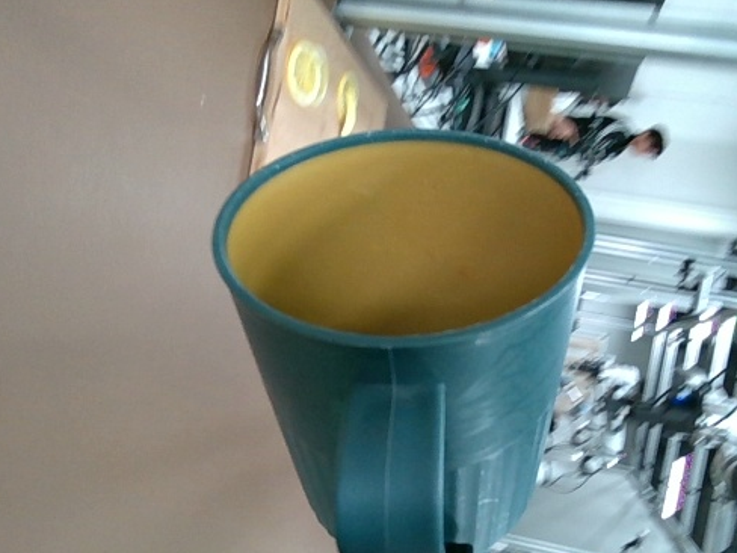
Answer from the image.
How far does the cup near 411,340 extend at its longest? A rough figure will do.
That's around 11cm.
